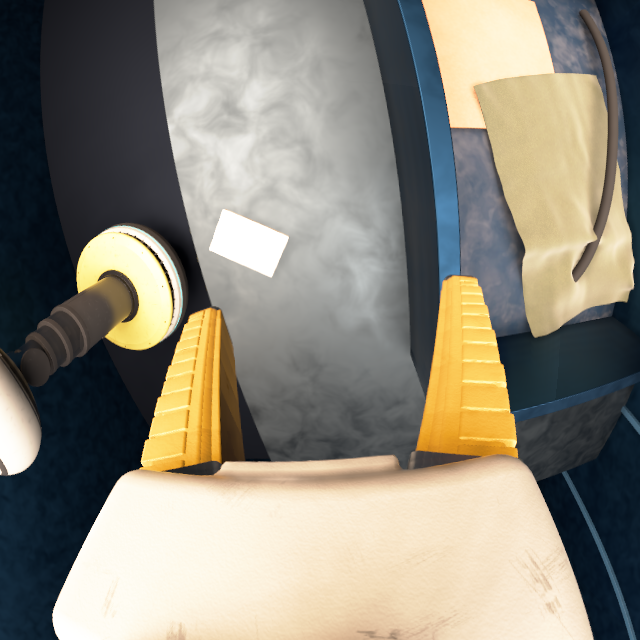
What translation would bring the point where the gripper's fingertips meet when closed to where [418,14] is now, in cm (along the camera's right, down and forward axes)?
(8.4, -27.8, 0.2)

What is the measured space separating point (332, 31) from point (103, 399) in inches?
66.51

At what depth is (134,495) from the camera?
1.77 inches

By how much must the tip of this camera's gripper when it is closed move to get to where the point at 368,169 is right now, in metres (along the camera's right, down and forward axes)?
(0.062, -0.210, 0.227)

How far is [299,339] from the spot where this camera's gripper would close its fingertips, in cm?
36.1

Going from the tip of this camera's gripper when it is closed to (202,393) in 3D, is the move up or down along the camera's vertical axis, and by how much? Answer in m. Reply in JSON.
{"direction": "down", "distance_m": 0.028}

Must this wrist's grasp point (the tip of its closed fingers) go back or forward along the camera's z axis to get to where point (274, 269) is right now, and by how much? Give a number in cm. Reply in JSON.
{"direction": "forward", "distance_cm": 29.3}

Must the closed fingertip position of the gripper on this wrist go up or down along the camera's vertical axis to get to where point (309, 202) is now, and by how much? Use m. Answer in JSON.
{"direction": "up", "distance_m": 0.167}

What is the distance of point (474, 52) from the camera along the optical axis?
27.4cm

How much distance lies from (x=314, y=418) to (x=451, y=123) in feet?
1.899

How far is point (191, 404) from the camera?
0.088 m

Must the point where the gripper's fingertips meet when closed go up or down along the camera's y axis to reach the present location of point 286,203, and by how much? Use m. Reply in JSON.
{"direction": "up", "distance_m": 0.167}

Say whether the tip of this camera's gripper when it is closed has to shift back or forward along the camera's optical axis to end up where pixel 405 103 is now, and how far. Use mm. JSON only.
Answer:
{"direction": "forward", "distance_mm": 93}

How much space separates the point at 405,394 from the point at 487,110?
20.16 inches

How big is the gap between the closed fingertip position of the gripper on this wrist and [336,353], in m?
0.371

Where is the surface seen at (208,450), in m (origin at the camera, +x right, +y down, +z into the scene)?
(-0.029, 0.034, 0.071)

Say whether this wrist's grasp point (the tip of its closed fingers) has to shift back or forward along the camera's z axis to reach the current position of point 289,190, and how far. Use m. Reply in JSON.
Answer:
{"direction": "forward", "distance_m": 0.247}

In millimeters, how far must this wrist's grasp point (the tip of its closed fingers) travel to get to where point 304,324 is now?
345

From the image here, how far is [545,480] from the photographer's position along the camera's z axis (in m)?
1.021

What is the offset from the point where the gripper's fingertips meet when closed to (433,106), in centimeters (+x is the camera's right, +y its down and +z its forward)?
(9.5, -18.7, 4.6)
